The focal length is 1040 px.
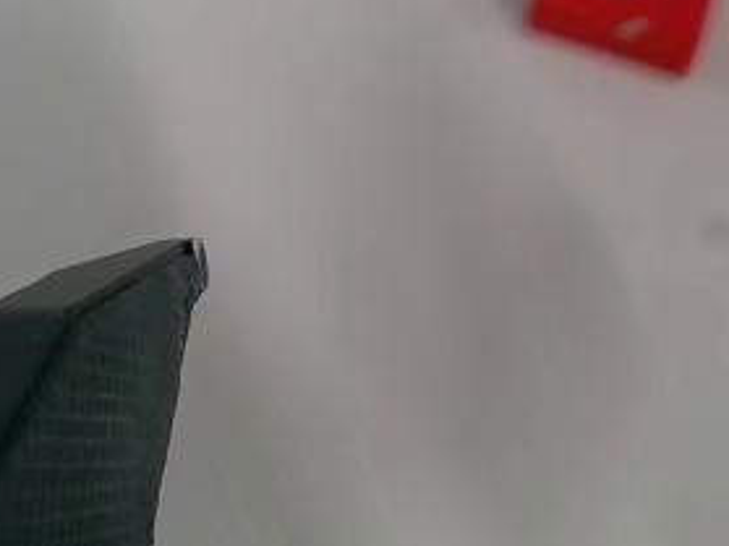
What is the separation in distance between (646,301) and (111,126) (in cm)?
9.5

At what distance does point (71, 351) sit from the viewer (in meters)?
0.08

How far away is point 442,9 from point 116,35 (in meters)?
0.06

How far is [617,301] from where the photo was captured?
0.543 ft

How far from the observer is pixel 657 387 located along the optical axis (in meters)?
0.16

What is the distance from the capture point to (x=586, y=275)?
6.63 inches

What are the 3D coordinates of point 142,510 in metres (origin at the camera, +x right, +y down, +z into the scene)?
(-0.018, 0.020, 0.092)

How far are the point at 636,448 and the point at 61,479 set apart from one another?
0.10m

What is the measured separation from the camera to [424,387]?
0.16m

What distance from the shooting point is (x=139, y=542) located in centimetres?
9.1

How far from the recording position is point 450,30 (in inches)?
7.57

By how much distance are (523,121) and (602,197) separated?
21 millimetres

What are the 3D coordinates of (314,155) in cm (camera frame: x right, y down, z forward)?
(-0.8, -2.1, 18.2)

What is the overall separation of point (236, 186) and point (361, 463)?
2.08 inches

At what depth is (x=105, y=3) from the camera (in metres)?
0.19

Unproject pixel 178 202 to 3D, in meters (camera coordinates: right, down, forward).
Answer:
(-0.030, -0.012, 0.176)

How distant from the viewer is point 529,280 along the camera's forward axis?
0.17 meters

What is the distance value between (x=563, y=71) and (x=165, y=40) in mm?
73
